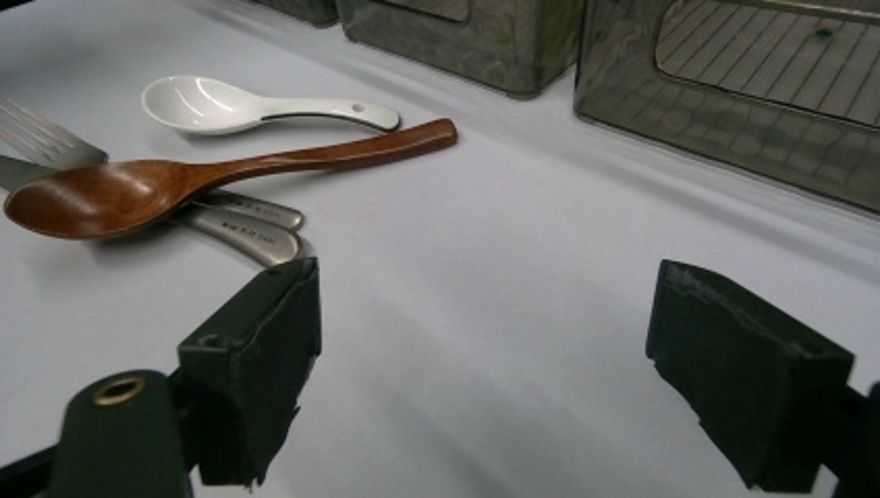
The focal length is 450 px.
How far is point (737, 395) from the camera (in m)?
0.068
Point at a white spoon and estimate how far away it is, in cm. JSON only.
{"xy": [196, 104], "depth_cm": 24.0}
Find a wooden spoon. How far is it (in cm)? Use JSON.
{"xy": [98, 202], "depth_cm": 18.3}
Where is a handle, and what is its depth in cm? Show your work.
Location: (428, 137)
Endpoints: (190, 183), (455, 133)
Span in pixels = sqrt((455 - 190)^2 + (183 - 133)^2) = 270 px
Real span: about 11.6 cm
Distance from the camera = focal length * real span / span in pixels = 450 * 11.6 / 270 = 19.3 cm
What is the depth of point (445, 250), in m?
0.170
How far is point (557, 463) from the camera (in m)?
0.118
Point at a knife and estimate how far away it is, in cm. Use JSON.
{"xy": [258, 237], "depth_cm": 17.9}
